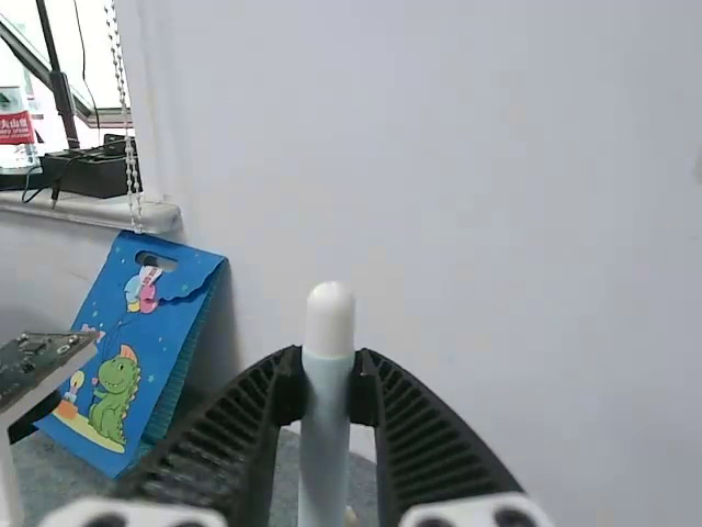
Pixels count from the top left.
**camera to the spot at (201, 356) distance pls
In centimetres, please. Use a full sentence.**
The camera is separated from the spot at (201, 356) by 67.3 centimetres.

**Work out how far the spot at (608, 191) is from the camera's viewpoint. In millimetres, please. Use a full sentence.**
The camera is separated from the spot at (608, 191) by 379 millimetres.

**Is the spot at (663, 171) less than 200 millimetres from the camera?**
No.

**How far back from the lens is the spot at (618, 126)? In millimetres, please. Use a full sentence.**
The spot at (618, 126) lies at roughly 364 millimetres from the camera.

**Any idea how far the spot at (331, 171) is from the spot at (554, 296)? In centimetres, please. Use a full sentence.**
The actual distance between the spot at (331, 171) and the spot at (554, 296) is close to 24.0 centimetres.

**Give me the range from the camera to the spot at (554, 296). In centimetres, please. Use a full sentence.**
From the lens, the spot at (554, 296) is about 42.1 centimetres away.

